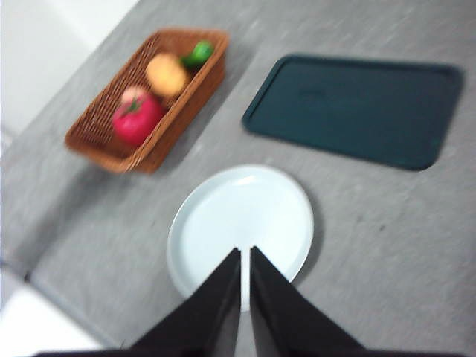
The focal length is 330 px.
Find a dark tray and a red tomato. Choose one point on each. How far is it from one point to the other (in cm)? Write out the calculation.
Dark tray: at (382, 111), depth ≈ 42.8 cm
Red tomato: at (136, 118), depth ≈ 50.4 cm
Offset in the image plane ≈ 33.7 cm
Depth offset = 50.4 − 42.8 = 7.6 cm
Distance = √(offset in the image plane² + depth offset²) = √(33.7² + 7.6²) = 34.5 cm
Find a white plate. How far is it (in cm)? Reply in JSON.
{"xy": [248, 206], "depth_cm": 43.0}
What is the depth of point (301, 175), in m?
0.43
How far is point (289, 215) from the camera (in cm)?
40.2
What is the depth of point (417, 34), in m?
0.48
